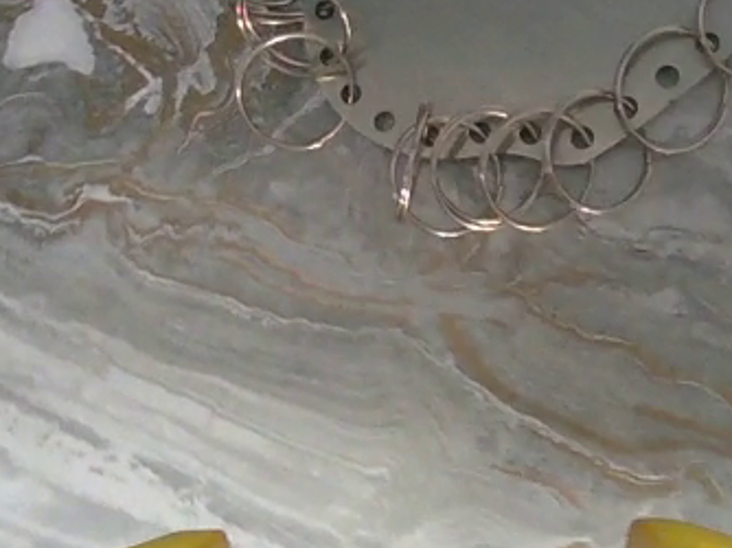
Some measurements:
Q1. Checking: how far is the surface at 176,404 from my camera right now?
A1. 7.0 inches

Q2. Is the surface at 551,207 set back farther from the camera than the surface at 9,281?
A2. no

Q3. How far back from the lens is the surface at 507,261?
A3. 6.5 inches

Q4. how far is the surface at 507,261 from the surface at 145,509 in real life
A4. 3.5 inches

